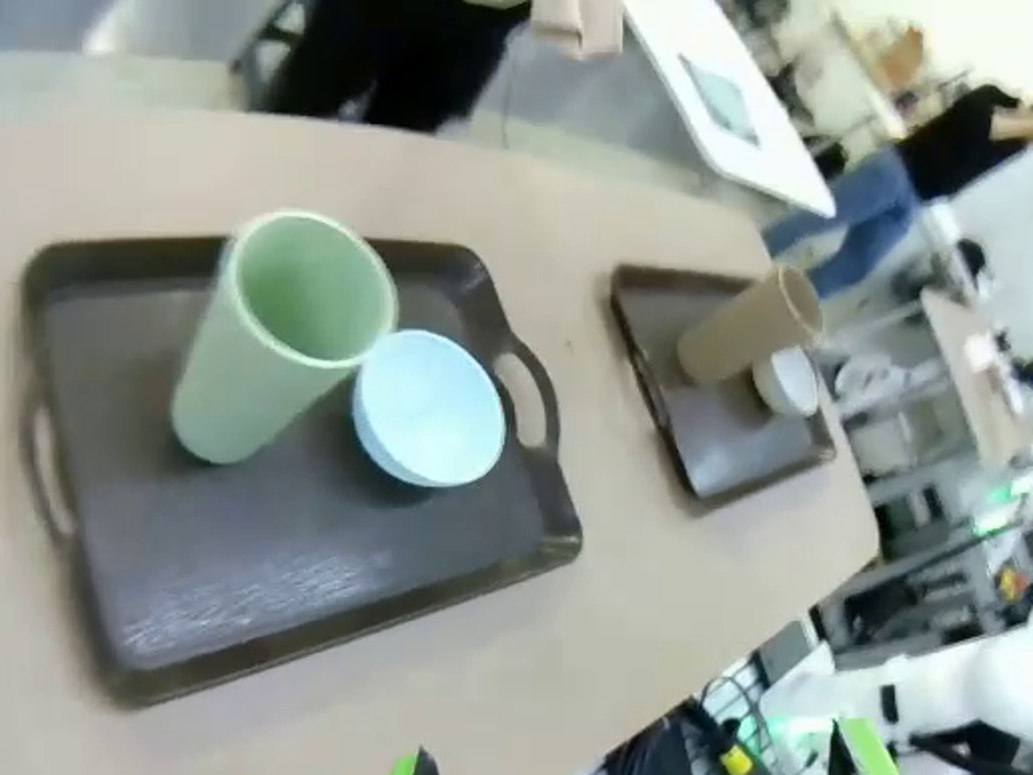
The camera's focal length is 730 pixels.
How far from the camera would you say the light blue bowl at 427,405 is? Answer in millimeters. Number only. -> 481
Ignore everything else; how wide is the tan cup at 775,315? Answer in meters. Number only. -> 0.072
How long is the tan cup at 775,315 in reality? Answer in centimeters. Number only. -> 17.2
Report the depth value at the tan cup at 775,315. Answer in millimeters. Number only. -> 724
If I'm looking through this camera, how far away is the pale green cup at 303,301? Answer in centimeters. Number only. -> 37.3
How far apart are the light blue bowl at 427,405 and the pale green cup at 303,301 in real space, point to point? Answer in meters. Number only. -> 0.128
